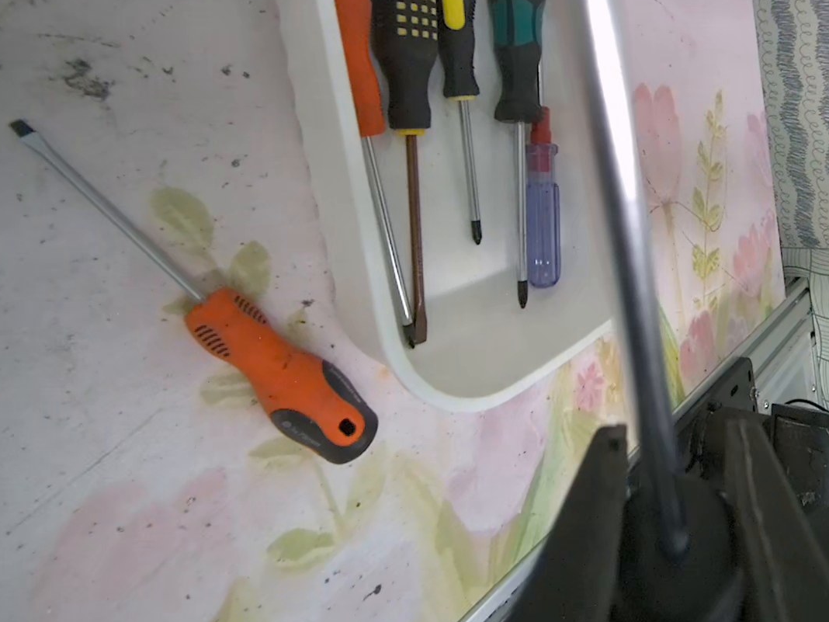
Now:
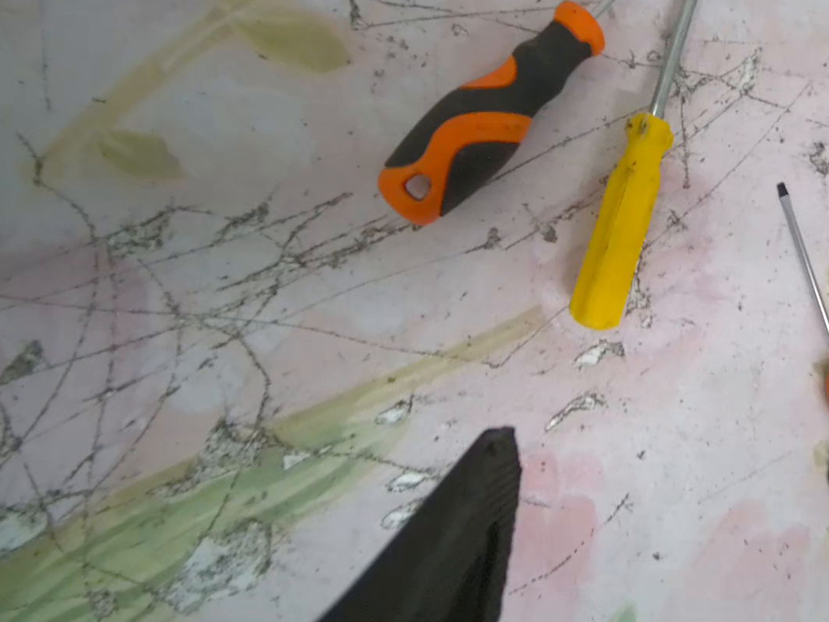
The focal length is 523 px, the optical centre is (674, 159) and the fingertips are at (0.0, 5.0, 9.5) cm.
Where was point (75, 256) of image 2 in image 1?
out of view
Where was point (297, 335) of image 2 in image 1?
out of view
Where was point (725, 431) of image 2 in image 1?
[28, 435]
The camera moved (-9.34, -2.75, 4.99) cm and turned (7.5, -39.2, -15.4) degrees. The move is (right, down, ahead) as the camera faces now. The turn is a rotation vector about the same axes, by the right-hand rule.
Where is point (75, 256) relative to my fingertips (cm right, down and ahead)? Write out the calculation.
Match in image 1: out of view, so can't triangulate
Depth by eye ≈ 14.1 cm
Right of the camera = (x - centre x) × depth / focal length = (75 - 674) × 14.1 / 523 = -16.1 cm
Down from the camera = (y - centre y) × depth / focal length = (256 - 159) × 14.1 / 523 = 2.6 cm
From the fingertips = (right, down, depth) - fingertips = (-16.1, 2.6, 14.1) - (0.0, 5.0, 9.5) = (-16.1, -2.4, 4.6) cm
If I closed now, would that point be between the fingertips? no
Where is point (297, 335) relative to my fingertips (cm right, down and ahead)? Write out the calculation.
Match in image 1: out of view, so can't triangulate
Depth by eye ≈ 15.7 cm
Right of the camera ≈ -11.3 cm
Down from the camera ≈ 4.9 cm
From the fingertips = (right, down, depth) - fingertips = (-11.3, 4.9, 15.7) - (0.0, 5.0, 9.5) = (-11.3, -0.1, 6.2) cm
If I closed now, would that point be between the fingertips? no
